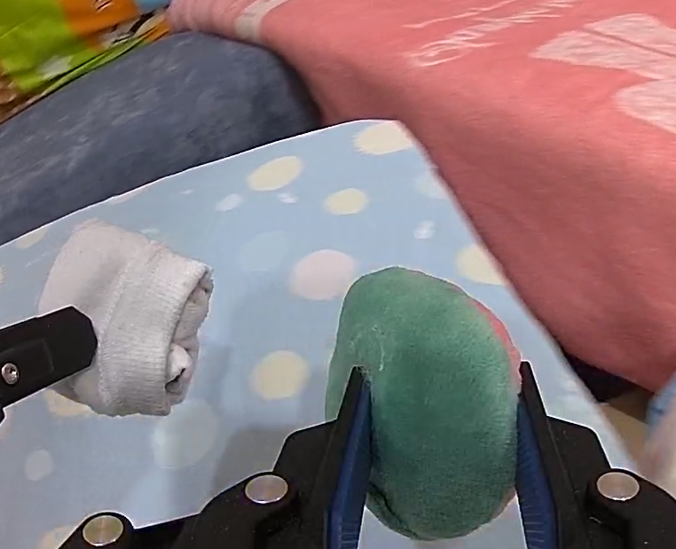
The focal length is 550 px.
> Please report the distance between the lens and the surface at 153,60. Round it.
88 centimetres
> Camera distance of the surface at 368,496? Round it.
11 centimetres
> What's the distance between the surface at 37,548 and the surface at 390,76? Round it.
51 centimetres
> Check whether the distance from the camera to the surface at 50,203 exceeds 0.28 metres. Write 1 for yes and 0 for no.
1
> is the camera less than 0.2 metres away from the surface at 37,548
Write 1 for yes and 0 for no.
0
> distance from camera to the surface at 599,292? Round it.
42 centimetres
